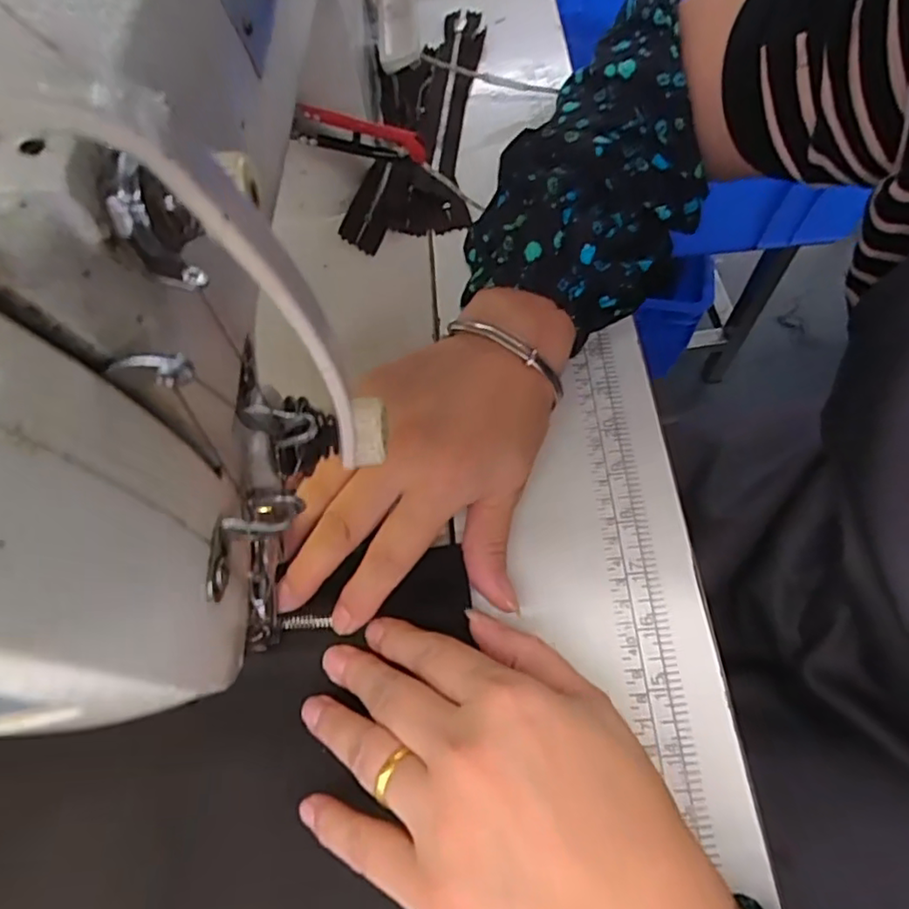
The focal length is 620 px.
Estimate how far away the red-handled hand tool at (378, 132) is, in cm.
34.1
